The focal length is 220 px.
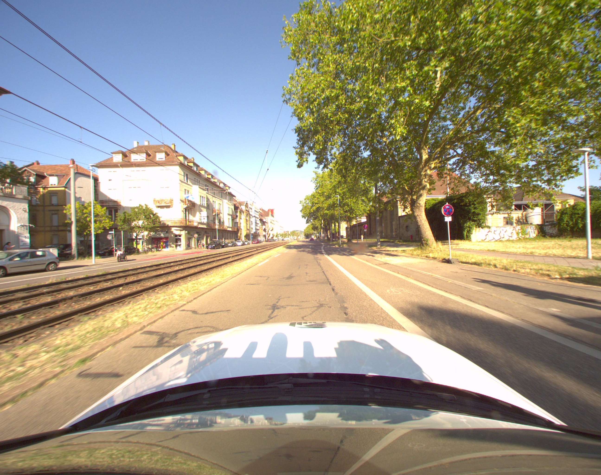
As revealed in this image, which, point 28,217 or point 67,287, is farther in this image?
point 28,217

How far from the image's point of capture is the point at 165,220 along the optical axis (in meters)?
40.1

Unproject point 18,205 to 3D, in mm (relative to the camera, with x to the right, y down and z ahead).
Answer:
(-24373, -2578, 19131)

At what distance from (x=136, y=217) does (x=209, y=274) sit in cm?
3134

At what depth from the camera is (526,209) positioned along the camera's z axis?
147 ft

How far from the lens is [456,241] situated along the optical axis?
82.6ft

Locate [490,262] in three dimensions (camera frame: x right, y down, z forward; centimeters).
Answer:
(785, 111, 951)

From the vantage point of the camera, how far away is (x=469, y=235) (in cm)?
2479

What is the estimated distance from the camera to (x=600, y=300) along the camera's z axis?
475 cm

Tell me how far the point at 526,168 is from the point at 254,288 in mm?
21501

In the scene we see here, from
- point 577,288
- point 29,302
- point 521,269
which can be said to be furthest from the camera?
point 521,269

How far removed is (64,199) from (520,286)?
198 ft

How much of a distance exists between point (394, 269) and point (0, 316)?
1219 cm

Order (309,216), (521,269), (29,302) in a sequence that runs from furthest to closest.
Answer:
(309,216) > (521,269) > (29,302)

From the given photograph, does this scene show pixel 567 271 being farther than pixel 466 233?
No

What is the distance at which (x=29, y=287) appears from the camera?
333 inches

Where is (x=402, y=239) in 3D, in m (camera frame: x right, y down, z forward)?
(18.32, 0.54, 41.93)

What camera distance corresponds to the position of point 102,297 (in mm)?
6639

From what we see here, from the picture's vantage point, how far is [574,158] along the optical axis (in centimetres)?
1293

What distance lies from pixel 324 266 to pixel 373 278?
391 centimetres

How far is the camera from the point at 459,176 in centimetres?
2140

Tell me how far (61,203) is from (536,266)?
6139cm

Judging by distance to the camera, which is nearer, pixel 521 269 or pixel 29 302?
pixel 29 302
